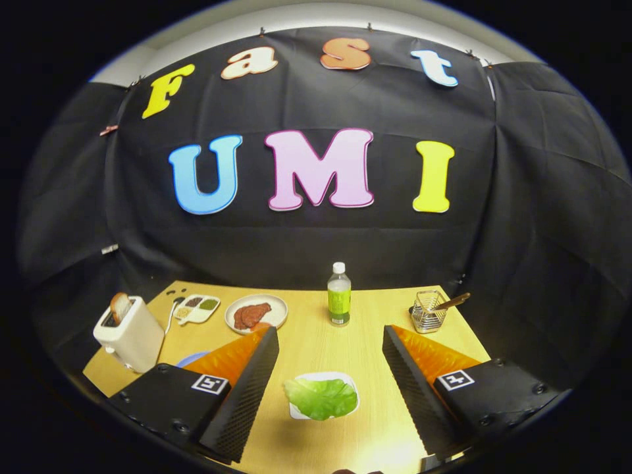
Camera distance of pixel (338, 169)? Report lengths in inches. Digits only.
27.5

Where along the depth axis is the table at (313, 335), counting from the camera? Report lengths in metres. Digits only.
0.541

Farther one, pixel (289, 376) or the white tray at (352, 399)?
pixel (289, 376)

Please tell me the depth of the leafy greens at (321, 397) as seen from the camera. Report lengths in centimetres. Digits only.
29.9

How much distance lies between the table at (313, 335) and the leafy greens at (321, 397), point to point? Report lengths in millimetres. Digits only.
245

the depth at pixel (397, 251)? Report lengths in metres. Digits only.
0.787

